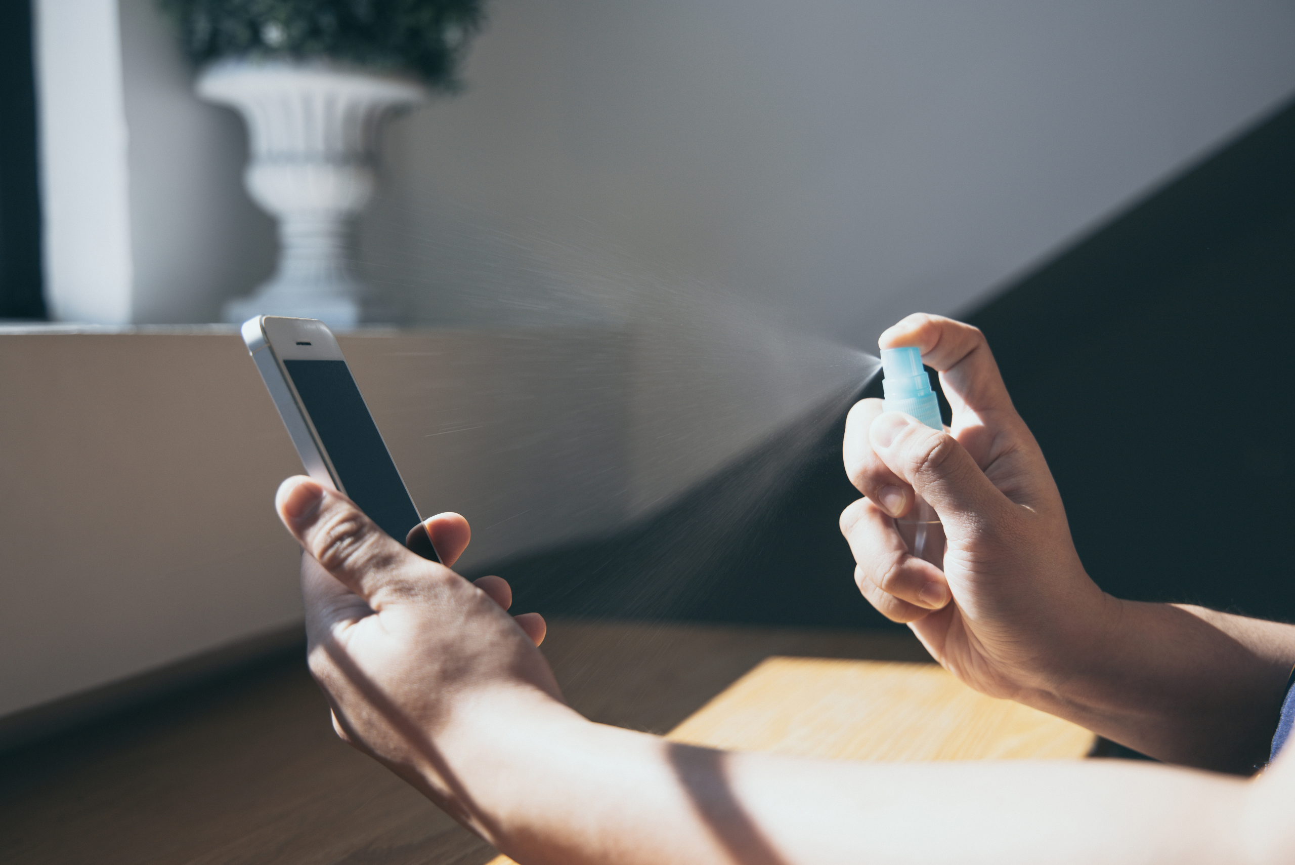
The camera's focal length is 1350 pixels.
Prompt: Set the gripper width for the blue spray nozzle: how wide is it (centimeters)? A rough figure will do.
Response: 2 cm.

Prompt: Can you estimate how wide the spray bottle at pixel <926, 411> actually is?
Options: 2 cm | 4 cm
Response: 2 cm

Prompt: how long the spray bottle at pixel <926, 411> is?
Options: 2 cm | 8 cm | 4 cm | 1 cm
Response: 8 cm

